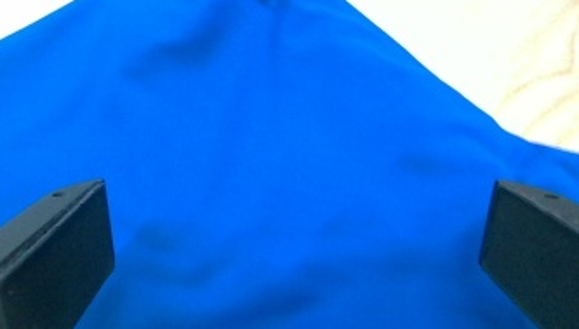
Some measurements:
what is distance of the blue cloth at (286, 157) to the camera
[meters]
0.136 m
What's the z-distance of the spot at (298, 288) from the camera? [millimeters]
117 mm
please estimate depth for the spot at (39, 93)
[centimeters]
13.1 cm
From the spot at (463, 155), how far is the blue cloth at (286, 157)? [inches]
2.6 in
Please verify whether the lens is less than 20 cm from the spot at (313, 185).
yes
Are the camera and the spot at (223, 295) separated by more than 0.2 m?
no
